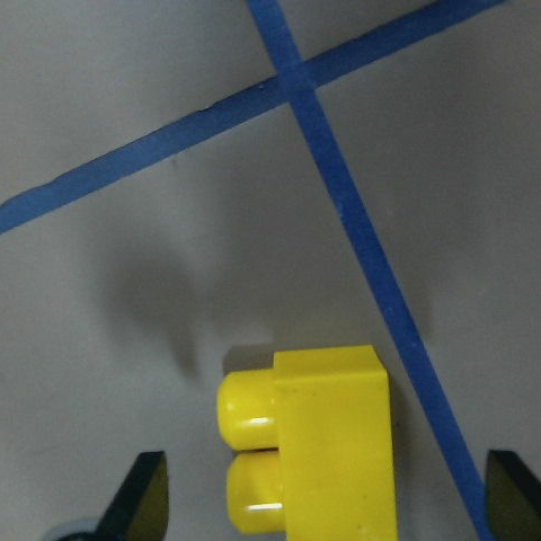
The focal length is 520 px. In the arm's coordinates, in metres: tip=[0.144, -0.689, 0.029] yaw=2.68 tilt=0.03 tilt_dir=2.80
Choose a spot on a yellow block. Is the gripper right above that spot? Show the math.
Yellow block: pixel (320, 440)
Going straight down, the gripper lands at: (326, 446)
Gap right in the picture ~ -0.002 m
Gap up in the picture ~ 0.002 m
Picture right, in the arm's axes = (cos(yaw), sin(yaw)) = (cos(2.68), sin(2.68)) = (-0.895, 0.445)
Picture up, in the arm's axes = (-sin(yaw), cos(yaw)) = (-0.445, -0.895)
Move = gap right * picture right + gap up * picture up = -0.002 * (-0.895, 0.445) + 0.002 * (-0.445, -0.895) = (0.001, -0.003) m
Goal = tip + move = (0.144, -0.689) + (0.001, -0.003) = (0.145, -0.692) m
Distance to move = sqrt(0.001**2 + (-0.003)**2) = 0.003 m
Lined up (within 0.02 m)? 0.003 < 0.02, so yes
